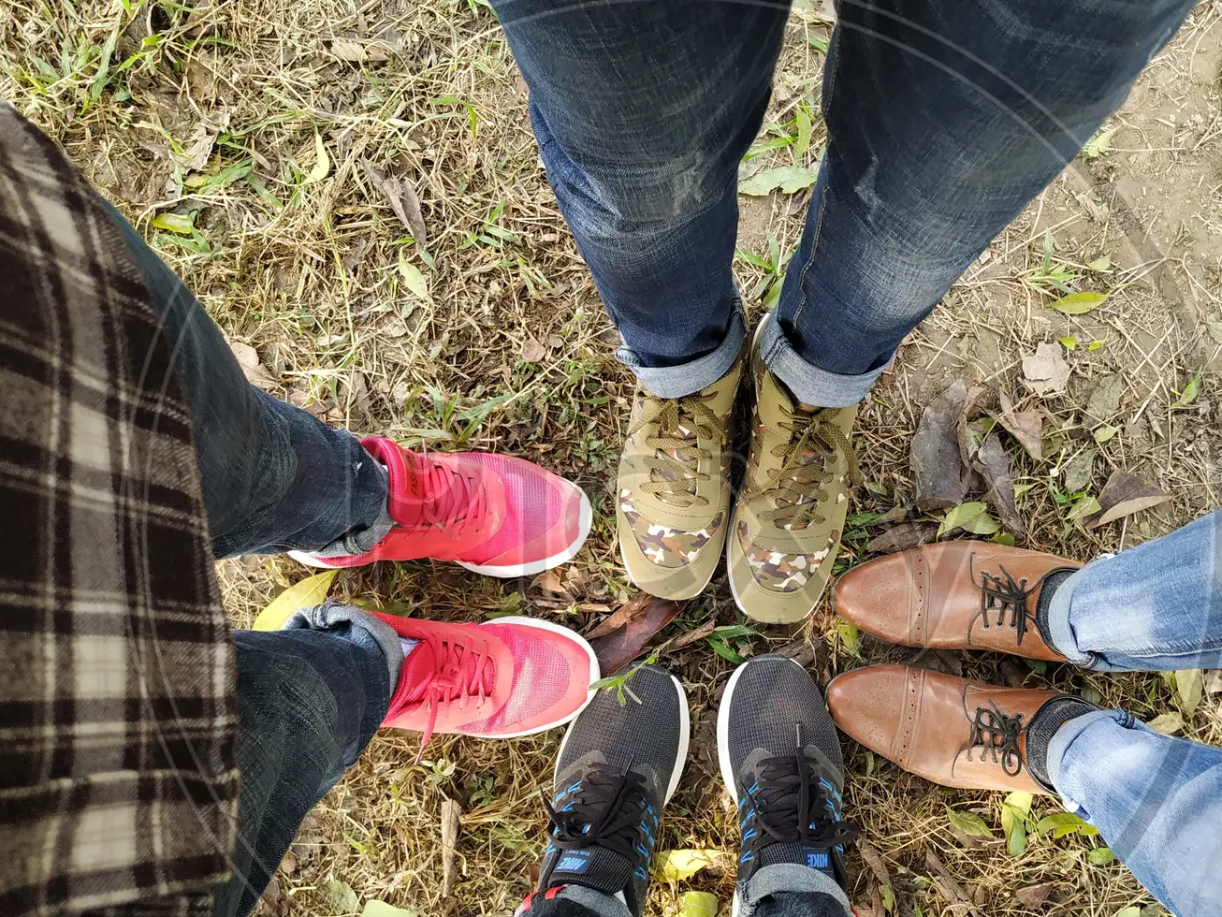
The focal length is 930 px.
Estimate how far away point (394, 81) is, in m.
0.883
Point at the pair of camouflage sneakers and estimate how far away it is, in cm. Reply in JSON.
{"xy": [763, 505], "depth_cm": 78.4}
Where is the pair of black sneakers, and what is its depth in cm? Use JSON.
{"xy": [648, 773], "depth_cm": 81.2}
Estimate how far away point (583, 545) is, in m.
0.854
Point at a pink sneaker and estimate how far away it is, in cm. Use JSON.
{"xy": [473, 513], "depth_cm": 80.0}
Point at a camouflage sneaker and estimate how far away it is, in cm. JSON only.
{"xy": [789, 503], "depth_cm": 78.2}
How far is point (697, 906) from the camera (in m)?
0.816
